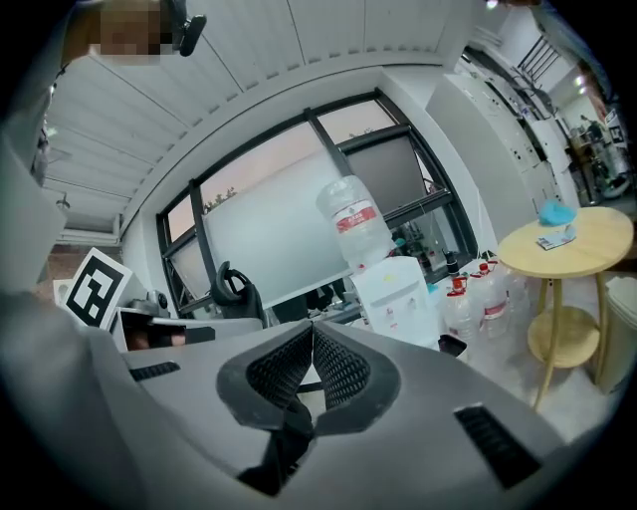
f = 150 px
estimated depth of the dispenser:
0.62 m
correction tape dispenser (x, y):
correction tape dispenser not found
